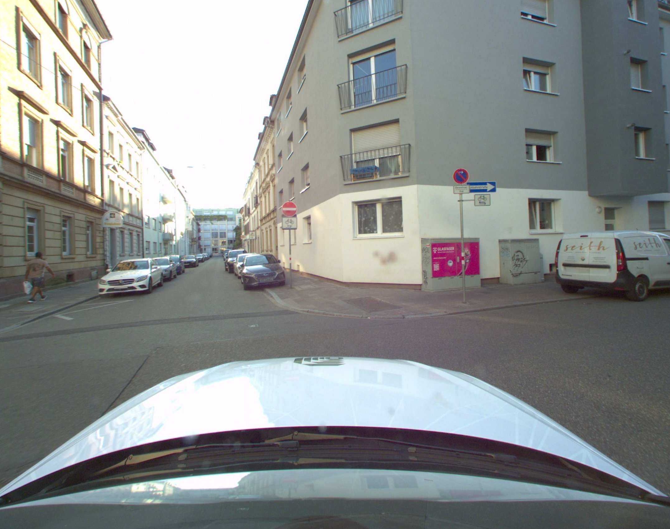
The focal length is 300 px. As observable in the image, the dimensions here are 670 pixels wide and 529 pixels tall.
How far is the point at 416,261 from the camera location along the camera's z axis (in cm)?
1010

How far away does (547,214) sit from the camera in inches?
558

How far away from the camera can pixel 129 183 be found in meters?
24.6

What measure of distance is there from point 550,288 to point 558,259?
1.32 m

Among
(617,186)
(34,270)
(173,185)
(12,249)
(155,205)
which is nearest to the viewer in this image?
(34,270)

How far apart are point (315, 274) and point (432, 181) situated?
6.84 m

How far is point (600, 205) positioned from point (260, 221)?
2819 centimetres

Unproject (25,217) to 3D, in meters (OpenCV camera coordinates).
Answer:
(-12.53, -1.84, 11.28)

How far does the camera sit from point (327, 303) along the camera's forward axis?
28.5 ft

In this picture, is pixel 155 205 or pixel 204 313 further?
pixel 155 205

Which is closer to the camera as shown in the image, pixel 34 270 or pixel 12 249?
pixel 34 270

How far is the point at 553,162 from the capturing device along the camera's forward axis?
12.1m

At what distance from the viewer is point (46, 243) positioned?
12703 mm

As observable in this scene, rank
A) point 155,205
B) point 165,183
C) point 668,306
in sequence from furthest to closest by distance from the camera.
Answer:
point 165,183 > point 155,205 > point 668,306

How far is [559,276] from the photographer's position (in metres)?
9.31

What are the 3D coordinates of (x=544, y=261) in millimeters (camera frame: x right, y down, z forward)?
(7920, -165, 12148)

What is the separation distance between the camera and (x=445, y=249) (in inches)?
390

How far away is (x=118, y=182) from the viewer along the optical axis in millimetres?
22221

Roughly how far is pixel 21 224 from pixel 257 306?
10652mm

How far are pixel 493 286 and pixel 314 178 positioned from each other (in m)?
8.40

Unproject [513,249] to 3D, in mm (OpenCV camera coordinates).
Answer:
(6117, -547, 10933)

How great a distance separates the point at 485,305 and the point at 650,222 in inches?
511
